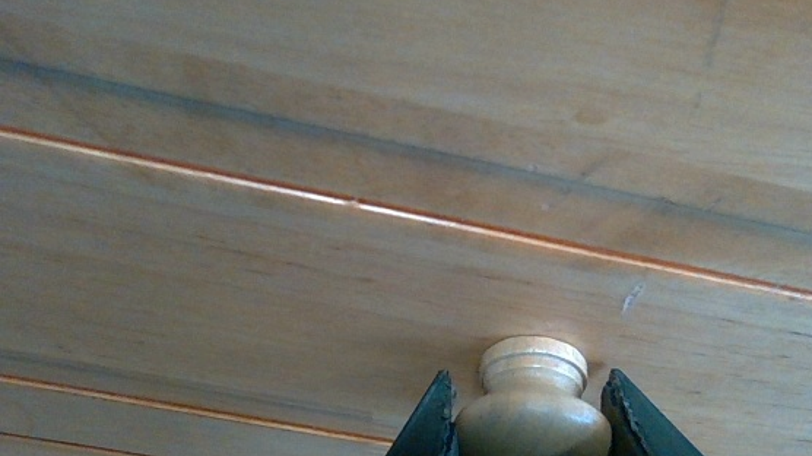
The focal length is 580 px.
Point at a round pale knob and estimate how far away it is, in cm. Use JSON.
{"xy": [530, 436], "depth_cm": 8.6}
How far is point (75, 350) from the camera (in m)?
0.110
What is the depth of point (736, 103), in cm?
6.4
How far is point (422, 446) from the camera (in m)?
0.077
